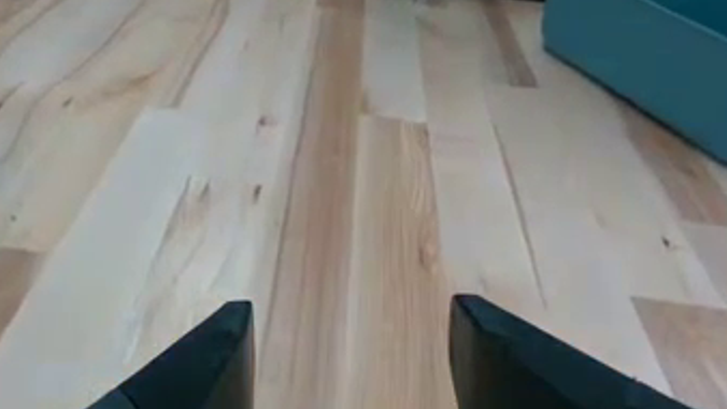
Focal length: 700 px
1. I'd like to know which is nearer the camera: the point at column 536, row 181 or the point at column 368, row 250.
point at column 368, row 250
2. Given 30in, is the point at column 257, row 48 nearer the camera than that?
Yes.
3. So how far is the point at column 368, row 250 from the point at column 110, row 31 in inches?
11.6
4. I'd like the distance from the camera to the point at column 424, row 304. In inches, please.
12.4
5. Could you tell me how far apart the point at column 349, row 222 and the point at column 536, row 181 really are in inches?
5.0
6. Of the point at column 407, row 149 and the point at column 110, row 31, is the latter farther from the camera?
Yes.
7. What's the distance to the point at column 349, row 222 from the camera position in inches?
14.0
